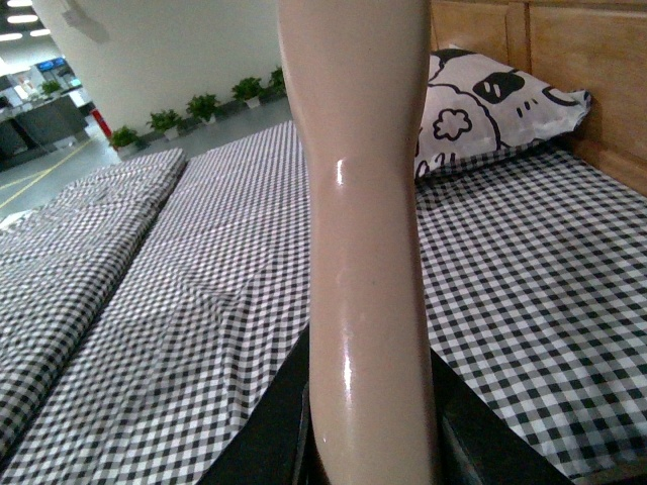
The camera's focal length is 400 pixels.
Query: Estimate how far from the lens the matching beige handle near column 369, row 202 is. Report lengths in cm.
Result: 8.3 cm.
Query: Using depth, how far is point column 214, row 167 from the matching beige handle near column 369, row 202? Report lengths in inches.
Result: 54.9 in.
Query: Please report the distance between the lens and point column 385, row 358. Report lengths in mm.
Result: 71 mm.
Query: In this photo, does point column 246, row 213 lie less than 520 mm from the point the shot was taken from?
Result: No.
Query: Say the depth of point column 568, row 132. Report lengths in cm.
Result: 71.0 cm.
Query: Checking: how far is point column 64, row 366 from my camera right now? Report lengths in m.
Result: 0.739 m.
